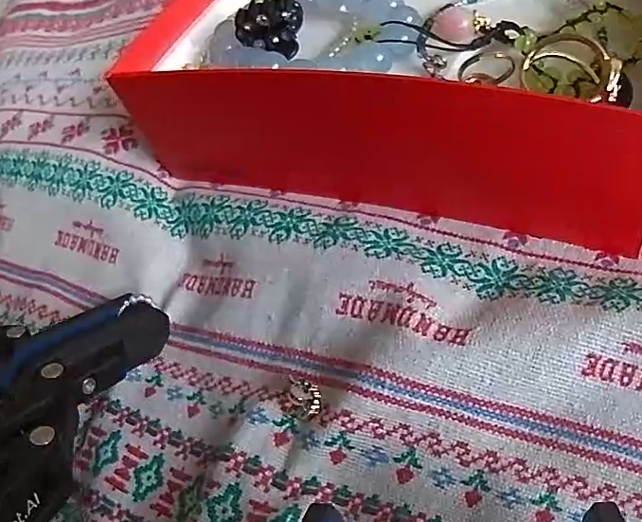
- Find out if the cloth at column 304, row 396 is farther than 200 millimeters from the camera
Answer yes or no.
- no
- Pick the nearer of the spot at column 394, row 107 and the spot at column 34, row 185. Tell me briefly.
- The spot at column 394, row 107, I think.
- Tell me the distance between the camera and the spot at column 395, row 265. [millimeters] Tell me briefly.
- Roughly 168 millimeters.
